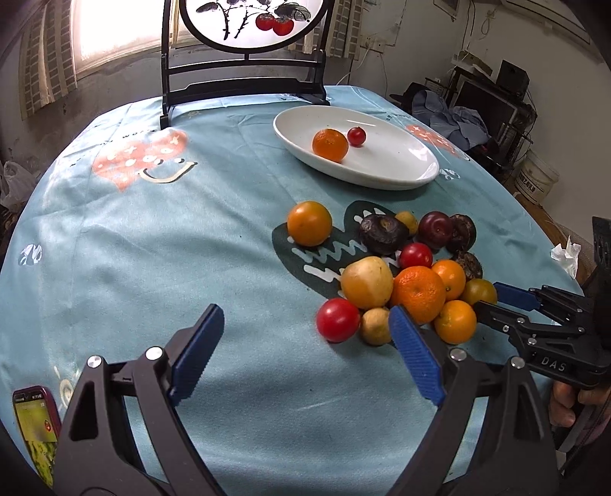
| the point at (155, 116)-to-point at (441, 102) depth gap | 63.4 cm |
| the point at (345, 337) camera distance | 14.4 cm |
| measured distance the point at (345, 337) to the point at (441, 102) | 143.3 cm |
| the point at (200, 131) depth | 32.0 cm |
| depth to the point at (262, 150) | 30.6 cm |
| distance from camera to the point at (332, 380) | 13.3 cm |
